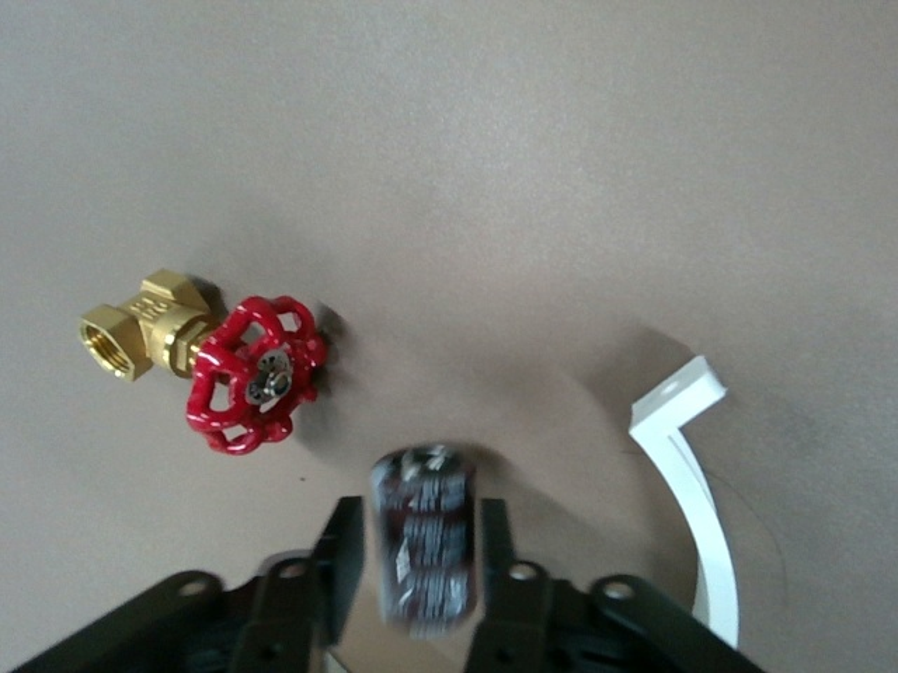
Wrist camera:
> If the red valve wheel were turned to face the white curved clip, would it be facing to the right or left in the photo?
right
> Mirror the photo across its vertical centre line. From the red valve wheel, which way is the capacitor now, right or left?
left
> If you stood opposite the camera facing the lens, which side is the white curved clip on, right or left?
left
